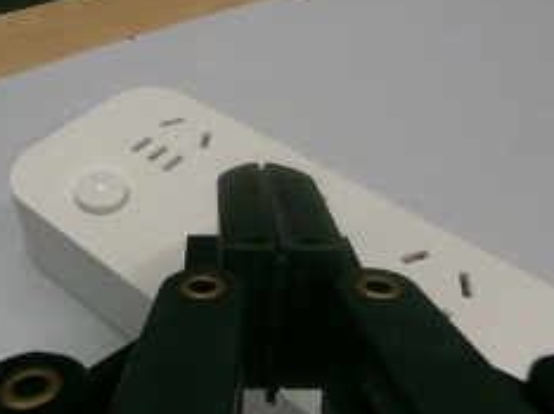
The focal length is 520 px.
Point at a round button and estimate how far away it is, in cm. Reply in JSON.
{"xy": [100, 192], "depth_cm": 14.1}
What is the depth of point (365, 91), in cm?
24.3
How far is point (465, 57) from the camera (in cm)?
26.7
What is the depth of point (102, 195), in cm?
14.0
